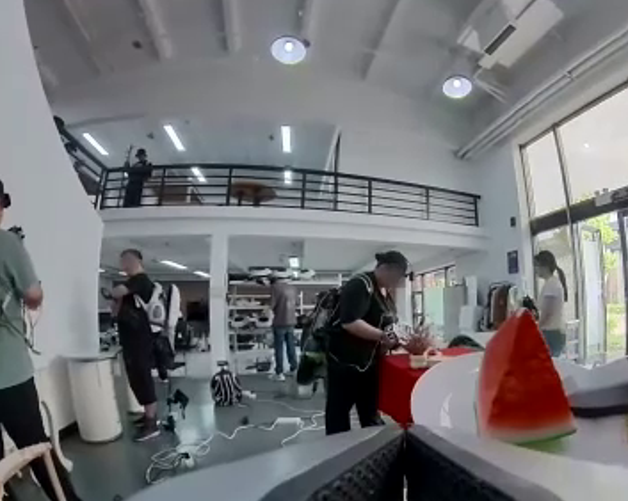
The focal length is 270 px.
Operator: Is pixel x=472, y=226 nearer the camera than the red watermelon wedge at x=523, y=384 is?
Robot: No
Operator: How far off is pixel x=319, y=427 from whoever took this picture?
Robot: It's roughly 216.3 cm from the lens.
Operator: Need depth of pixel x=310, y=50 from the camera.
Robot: Looks like 506.3 cm.
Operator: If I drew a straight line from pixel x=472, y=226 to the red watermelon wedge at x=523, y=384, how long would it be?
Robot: Around 577.9 cm.
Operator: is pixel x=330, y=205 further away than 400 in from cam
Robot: No
